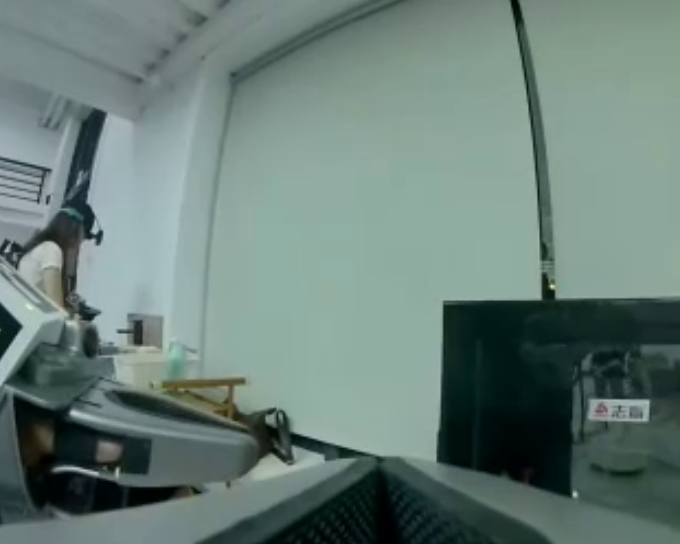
Operator: For the point at (x=110, y=154) and the point at (x=593, y=481), which is farther from the camera?
Robot: point at (x=110, y=154)
Operator: Tell me the distance between the camera and the point at (x=332, y=209). Use metres. Just the number.
Robot: 1.37
Operator: Which is more close to camera, the point at (x=575, y=281) or the point at (x=268, y=99)?
Robot: point at (x=575, y=281)
Operator: Along the viewing direction, how far away is the point at (x=196, y=38), in metres? Just the number.
Robot: 1.86
Operator: Measure the point at (x=593, y=481) to the point at (x=196, y=38), straight line. Use metres. Just the number.
Robot: 2.64
